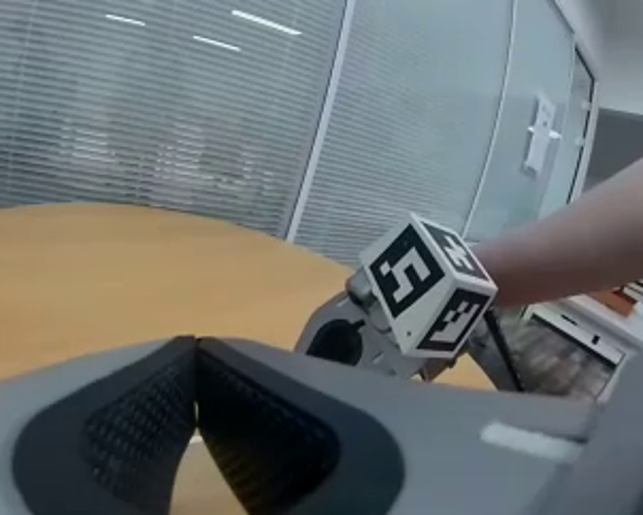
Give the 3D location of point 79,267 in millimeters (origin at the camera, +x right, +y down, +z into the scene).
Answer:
(-378, 34, 423)

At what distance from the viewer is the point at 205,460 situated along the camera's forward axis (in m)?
0.260

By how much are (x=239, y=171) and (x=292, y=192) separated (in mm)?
218

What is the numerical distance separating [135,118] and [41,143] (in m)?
0.281

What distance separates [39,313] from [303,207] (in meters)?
0.931

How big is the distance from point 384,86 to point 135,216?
3.248 ft

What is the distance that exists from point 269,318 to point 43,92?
0.797 m

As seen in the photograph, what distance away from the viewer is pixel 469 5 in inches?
49.62

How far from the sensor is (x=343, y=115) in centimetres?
108.4

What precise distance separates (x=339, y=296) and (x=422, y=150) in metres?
1.235

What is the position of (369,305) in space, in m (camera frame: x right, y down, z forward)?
(0.041, 0.041, 0.297)

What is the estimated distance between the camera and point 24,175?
598 millimetres

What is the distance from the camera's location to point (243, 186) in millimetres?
997

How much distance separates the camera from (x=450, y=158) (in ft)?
5.020

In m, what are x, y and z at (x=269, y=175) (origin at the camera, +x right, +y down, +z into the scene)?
(-0.162, -0.266, 1.032)

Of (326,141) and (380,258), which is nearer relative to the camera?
(380,258)

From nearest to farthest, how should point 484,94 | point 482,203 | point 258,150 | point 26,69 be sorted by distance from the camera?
point 26,69
point 258,150
point 484,94
point 482,203

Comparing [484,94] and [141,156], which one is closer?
[141,156]

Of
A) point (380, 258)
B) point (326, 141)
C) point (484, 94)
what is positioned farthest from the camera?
point (484, 94)

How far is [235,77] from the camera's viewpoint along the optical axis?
0.824 meters

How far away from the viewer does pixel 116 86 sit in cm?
64.3

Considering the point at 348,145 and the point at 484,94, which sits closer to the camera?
the point at 348,145

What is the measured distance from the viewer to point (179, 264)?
0.573 metres
